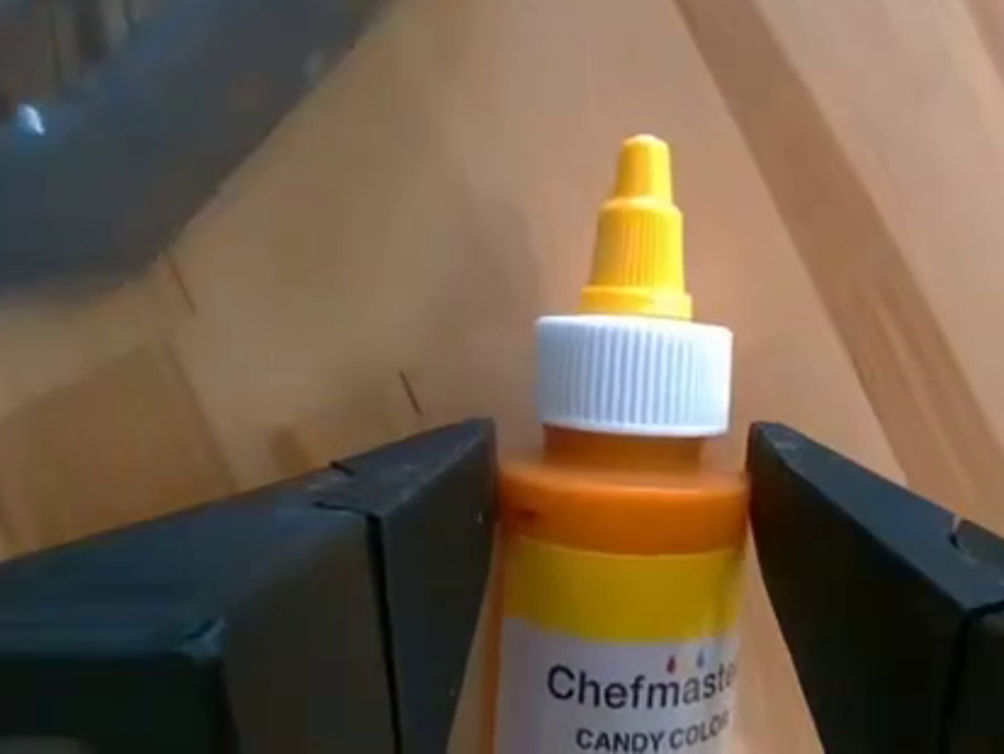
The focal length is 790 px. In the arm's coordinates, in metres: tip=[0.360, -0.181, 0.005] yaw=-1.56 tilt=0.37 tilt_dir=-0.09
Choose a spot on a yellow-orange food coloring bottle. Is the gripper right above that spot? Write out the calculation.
Yellow-orange food coloring bottle: at (621, 485)
Spot straight below the gripper: (631, 449)
Error right in the image ≈ -0.003 m
Error up in the image ≈ -0.001 m
Image right, in the arm's axes = (cos(yaw), sin(yaw)) = (cos(-1.56), sin(-1.56)) = (0.011, -1.000)
Image up, in the arm's axes = (-sin(yaw), cos(yaw)) = (1.000, 0.011)
Move = error right × image right + error up × image up = -0.003 × (0.011, -1.000) + (-0.001) × (1.000, 0.011) = (-0.001, 0.003) m
Goal = tip + move = (0.360, -0.181) + (-0.001, 0.003) = (0.359, -0.178) m
Distance to move = √((-0.001)² + 0.003²) = 0.003 m
Lined up (within 0.02 m)? 0.003 < 0.02, so yes
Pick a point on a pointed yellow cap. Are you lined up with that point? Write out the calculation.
Pointed yellow cap: at (638, 220)
Spot straight below the gripper: (631, 449)
Error right in the image ≈ -0.001 m
Error up in the image ≈ 0.030 m
Image right, in the arm's axes = (cos(yaw), sin(yaw)) = (cos(-1.56), sin(-1.56)) = (0.011, -1.000)
Image up, in the arm's axes = (-sin(yaw), cos(yaw)) = (1.000, 0.011)
Move = error right × image right + error up × image up = -0.001 × (0.011, -1.000) + 0.030 × (1.000, 0.011) = (0.030, 0.001) m
Goal = tip + move = (0.360, -0.181) + (0.030, 0.001) = (0.390, -0.180) m
Distance to move = √(0.030² + 0.001²) = 0.030 m
Lined up (within 0.02 m)? 0.030 ≥ 0.02, so no
